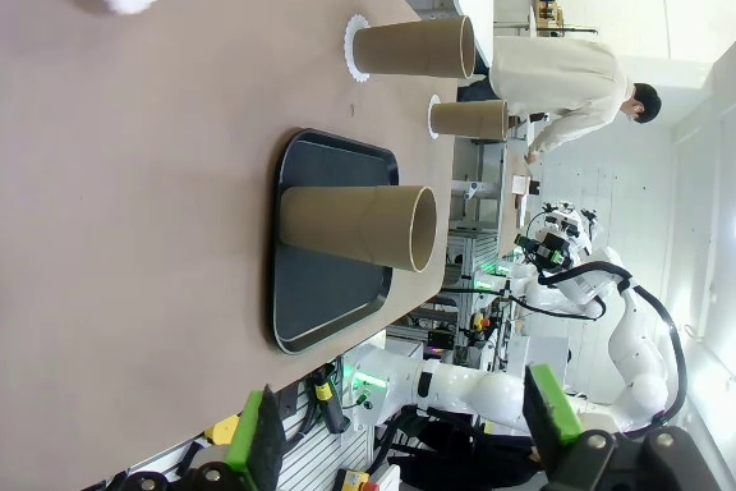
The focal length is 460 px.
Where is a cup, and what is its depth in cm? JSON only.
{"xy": [383, 225], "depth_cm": 42.7}
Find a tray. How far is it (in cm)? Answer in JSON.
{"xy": [318, 294], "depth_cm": 58.7}
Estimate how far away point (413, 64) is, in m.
0.59
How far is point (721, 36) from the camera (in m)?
3.21
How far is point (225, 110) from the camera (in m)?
0.40
